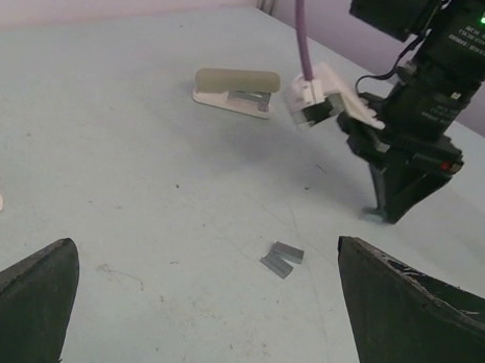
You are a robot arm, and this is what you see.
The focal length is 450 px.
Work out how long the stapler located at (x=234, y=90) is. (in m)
Roughly 0.097 m
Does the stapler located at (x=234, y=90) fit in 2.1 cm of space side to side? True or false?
False
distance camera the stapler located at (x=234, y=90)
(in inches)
Roughly 22.3 in
